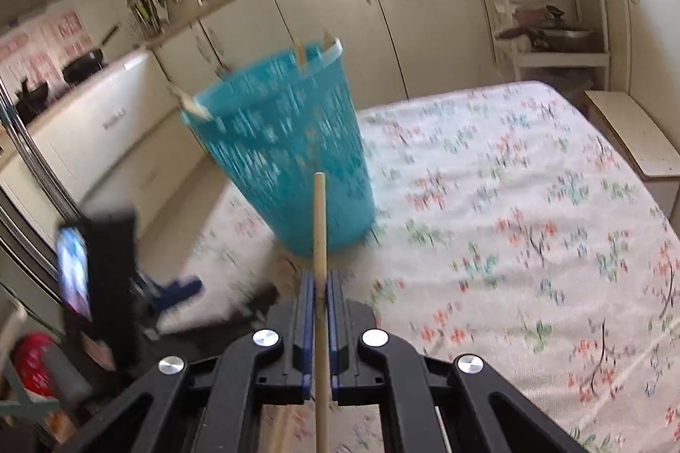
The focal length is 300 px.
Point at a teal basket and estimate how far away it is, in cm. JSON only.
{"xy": [284, 123], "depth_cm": 18.1}
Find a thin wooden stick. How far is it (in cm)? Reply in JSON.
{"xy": [319, 181], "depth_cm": 16.9}
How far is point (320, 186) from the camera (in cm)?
16.6
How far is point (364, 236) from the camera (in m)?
0.268
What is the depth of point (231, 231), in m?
0.341
